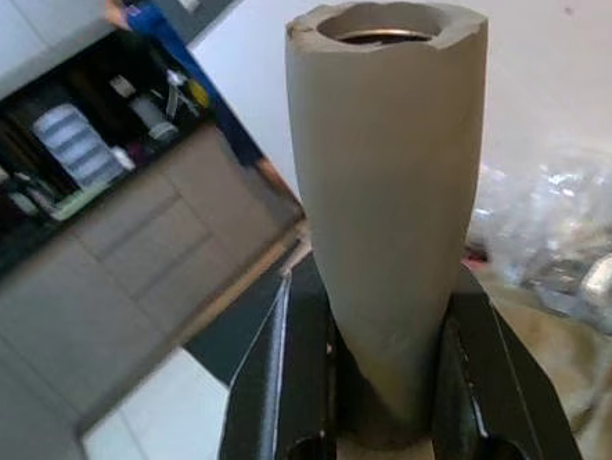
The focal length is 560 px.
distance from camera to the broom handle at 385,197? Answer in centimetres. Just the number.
6.5
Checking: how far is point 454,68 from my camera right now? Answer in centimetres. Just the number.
6.0
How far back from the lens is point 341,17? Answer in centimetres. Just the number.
7.4
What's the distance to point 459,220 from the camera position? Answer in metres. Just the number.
0.069
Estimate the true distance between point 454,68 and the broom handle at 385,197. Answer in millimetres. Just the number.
16
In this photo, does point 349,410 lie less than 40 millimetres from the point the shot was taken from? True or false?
False.
